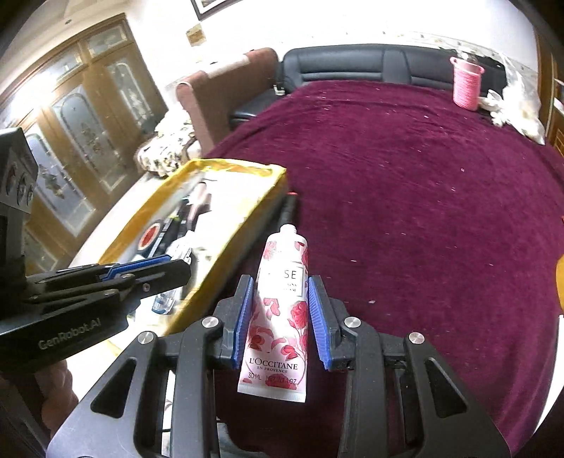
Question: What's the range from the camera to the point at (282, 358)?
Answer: Depth: 9.3 cm.

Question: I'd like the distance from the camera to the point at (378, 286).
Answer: It's 17.7 cm away.

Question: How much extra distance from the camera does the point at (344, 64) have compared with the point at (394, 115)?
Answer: Something like 74.7 cm.

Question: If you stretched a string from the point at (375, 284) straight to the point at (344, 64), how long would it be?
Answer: I'd say 155.6 cm.

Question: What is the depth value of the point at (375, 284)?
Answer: Somewhere near 17.9 cm.

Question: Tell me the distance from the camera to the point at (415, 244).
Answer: Its depth is about 19.0 cm.

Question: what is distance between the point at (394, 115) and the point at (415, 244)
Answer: The distance is about 34.0 cm.

